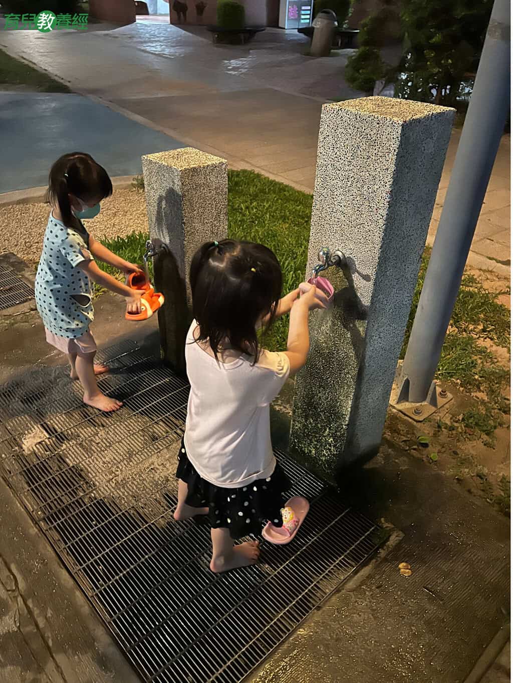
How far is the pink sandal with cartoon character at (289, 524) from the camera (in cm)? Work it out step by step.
Opposite edges: (307, 500), (269, 543)
True size: about 25.6 cm
Apparent size = sqrt((307 - 269)^2 + (543 - 500)^2) = 57 px
Focal length: about 520 px
Distance from the camera = focal length * true size / apparent size = 520 * 25.6 / 57 = 233.5 cm
